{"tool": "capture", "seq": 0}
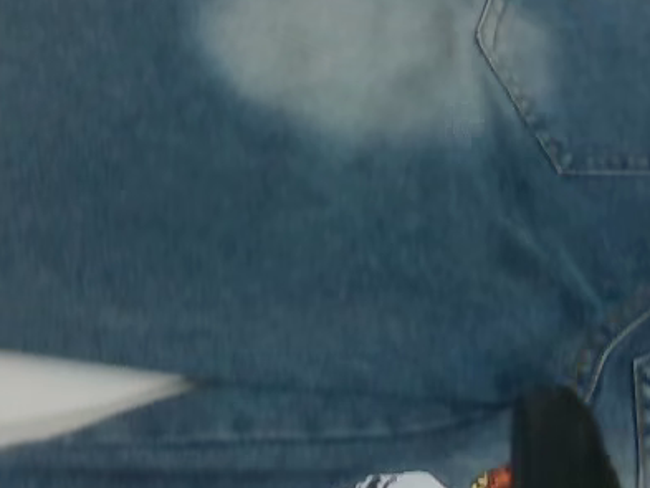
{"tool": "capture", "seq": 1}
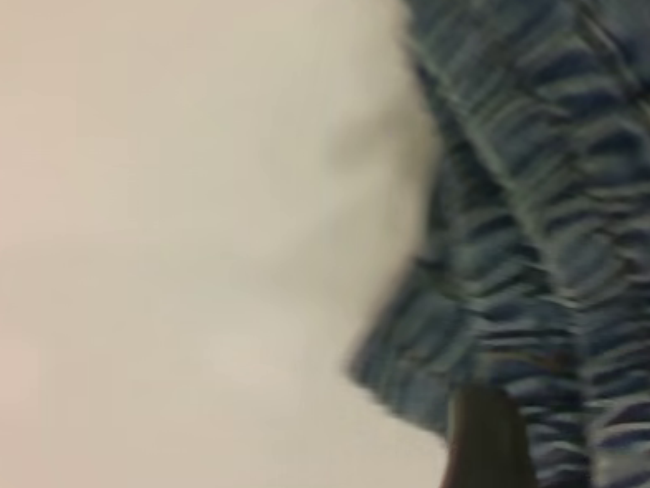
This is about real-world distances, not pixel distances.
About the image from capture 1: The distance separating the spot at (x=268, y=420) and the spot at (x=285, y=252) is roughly 72 mm.
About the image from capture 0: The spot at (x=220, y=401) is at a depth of 201 mm.
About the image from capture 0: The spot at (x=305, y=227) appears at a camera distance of 214 mm.
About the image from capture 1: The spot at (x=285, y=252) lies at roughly 398 mm from the camera.
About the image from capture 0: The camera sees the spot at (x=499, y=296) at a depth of 220 mm.
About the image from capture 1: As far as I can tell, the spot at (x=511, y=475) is 103 mm from the camera.
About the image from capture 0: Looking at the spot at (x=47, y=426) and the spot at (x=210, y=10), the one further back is the spot at (x=210, y=10).
